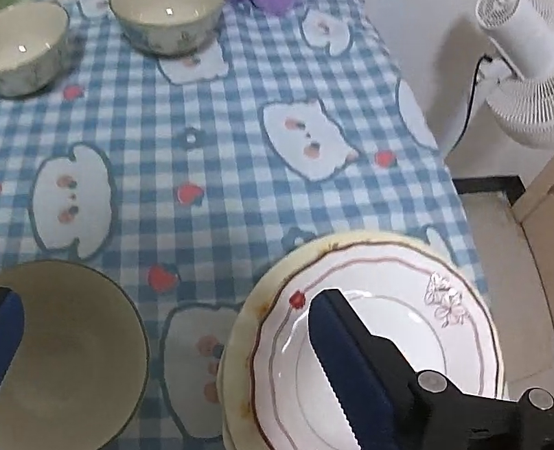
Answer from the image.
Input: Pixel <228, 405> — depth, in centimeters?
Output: 23.8 centimetres
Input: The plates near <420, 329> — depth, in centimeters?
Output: 29.9 centimetres
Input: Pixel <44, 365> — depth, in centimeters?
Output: 22.0 centimetres
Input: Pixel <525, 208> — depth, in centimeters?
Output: 130.9 centimetres
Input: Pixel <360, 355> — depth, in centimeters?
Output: 9.4 centimetres
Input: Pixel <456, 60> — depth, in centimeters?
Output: 81.7 centimetres
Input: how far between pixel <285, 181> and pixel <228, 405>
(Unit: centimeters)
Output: 20.4 centimetres
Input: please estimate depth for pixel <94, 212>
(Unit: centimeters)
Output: 33.2 centimetres
